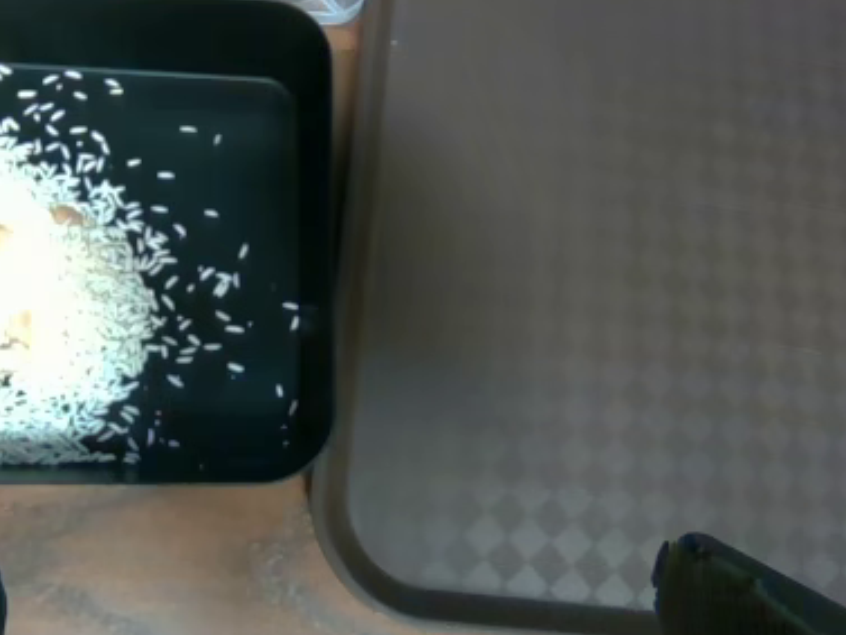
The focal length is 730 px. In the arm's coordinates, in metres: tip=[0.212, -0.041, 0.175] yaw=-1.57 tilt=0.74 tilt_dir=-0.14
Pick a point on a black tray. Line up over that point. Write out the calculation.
Black tray: at (216, 61)
Spot straight below the gripper: (254, 545)
Offset right in the image ≈ -0.025 m
Offset up in the image ≈ 0.200 m
Image right, in the arm's axes = (cos(yaw), sin(yaw)) = (cos(-1.57), sin(-1.57)) = (0.001, -1.000)
Image up, in the arm's axes = (-sin(yaw), cos(yaw)) = (1.000, 0.001)
Move = offset right · image right + offset up · image up = -0.025 · (0.001, -1.000) + 0.200 · (1.000, 0.001) = (0.200, 0.025) m
New position = tip + move = (0.212, -0.041) + (0.200, 0.025) = (0.412, -0.016) m
Distance to move = √(0.200² + 0.025²) = 0.202 m
Lined up before moving (within 0.02 m)? 0.202 ≥ 0.02, so no
